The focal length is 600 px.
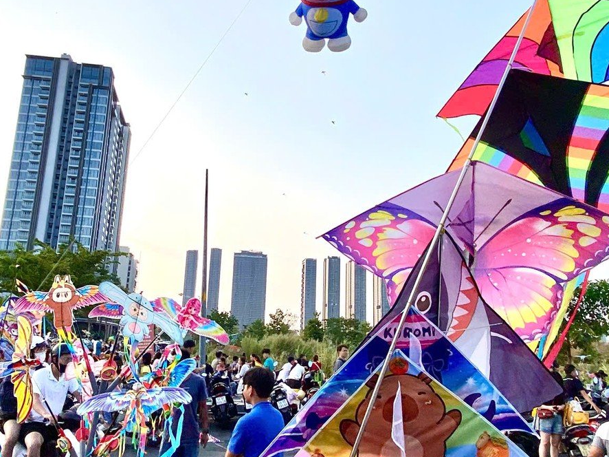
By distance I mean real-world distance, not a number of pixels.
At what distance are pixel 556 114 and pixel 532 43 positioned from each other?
68cm

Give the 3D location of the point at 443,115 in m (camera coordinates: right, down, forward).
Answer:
(1.06, -0.88, 4.78)

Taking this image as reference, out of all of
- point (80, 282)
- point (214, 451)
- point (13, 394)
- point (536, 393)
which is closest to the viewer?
point (536, 393)

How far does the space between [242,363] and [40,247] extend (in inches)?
1115

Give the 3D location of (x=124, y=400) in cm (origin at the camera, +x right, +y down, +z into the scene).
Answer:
(-103, 98, 334)

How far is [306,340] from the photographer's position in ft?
90.4

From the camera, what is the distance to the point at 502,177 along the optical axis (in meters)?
3.53

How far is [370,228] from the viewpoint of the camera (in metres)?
3.92

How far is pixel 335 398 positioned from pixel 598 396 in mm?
13617

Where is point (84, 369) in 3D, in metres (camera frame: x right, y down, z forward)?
(-1.95, 1.25, 5.13)

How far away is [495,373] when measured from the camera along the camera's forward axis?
347 centimetres

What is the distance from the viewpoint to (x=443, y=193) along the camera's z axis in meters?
3.69

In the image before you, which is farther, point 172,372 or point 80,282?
point 80,282

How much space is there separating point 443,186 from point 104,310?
6139 millimetres

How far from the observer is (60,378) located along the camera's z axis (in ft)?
21.7

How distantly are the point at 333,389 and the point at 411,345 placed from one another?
40cm

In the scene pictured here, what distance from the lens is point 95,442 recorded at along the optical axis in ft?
11.9

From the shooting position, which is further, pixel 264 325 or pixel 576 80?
pixel 264 325

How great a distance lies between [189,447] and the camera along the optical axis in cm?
613

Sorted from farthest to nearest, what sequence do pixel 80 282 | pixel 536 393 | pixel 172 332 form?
pixel 80 282 > pixel 172 332 > pixel 536 393

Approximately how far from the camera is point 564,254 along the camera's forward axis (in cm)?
382

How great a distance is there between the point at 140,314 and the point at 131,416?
8.07ft

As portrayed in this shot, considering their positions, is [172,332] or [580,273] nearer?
[580,273]
